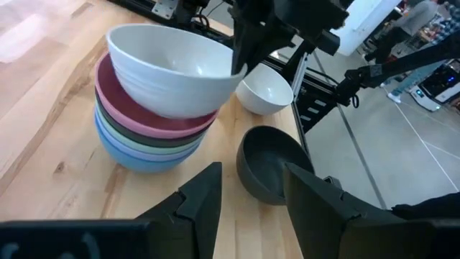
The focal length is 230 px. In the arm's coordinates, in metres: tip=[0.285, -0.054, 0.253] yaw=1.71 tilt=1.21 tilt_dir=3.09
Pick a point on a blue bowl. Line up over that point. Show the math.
Blue bowl: pixel (129, 158)
Spot straight below the gripper: below the picture
Offset right in the picture ~ -0.064 m
Offset up in the picture ~ 0.114 m
Picture right, in the arm's axes = (cos(yaw), sin(yaw)) = (cos(1.71), sin(1.71)) = (-0.139, 0.990)
Picture up, in the arm's axes = (-sin(yaw), cos(yaw)) = (-0.990, -0.139)
Move = offset right * picture right + offset up * picture up = -0.064 * (-0.139, 0.990) + 0.114 * (-0.990, -0.139) = (-0.104, -0.079) m
New position = tip + move = (0.285, -0.054) + (-0.104, -0.079) = (0.181, -0.133) m
Length of the move = sqrt((-0.104)**2 + (-0.079)**2) = 0.131 m
Lined up already (within 0.02 m)? 0.131 >= 0.02, so no
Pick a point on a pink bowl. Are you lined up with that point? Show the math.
Pink bowl: pixel (115, 101)
Spot straight below the gripper: below the picture
Offset right in the picture ~ -0.095 m
Offset up in the picture ~ 0.135 m
Picture right, in the arm's axes = (cos(yaw), sin(yaw)) = (cos(1.71), sin(1.71)) = (-0.139, 0.990)
Picture up, in the arm's axes = (-sin(yaw), cos(yaw)) = (-0.990, -0.139)
Move = offset right * picture right + offset up * picture up = -0.095 * (-0.139, 0.990) + 0.135 * (-0.990, -0.139) = (-0.120, -0.113) m
New position = tip + move = (0.285, -0.054) + (-0.120, -0.113) = (0.165, -0.167) m
Length of the move = sqrt((-0.120)**2 + (-0.113)**2) = 0.165 m
Lined up (within 0.02 m)? 0.165 >= 0.02, so no
